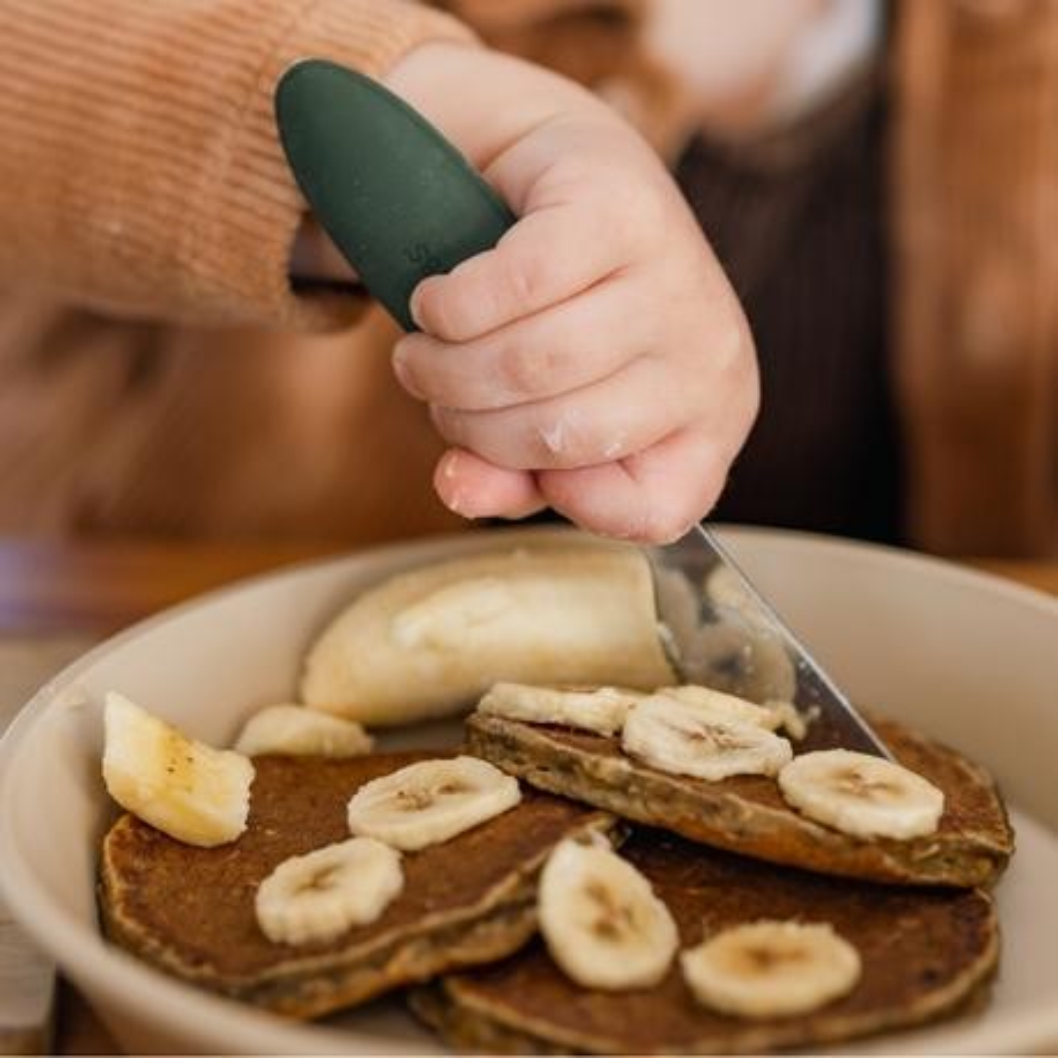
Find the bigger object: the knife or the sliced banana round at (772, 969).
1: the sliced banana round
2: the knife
2
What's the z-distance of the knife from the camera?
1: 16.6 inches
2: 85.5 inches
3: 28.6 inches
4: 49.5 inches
1
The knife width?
0.9 inches
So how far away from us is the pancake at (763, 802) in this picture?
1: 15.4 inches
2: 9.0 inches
1
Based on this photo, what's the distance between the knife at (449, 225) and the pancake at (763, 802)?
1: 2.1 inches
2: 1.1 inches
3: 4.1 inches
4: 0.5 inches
3
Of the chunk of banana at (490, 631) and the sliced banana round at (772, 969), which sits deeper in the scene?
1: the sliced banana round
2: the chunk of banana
2
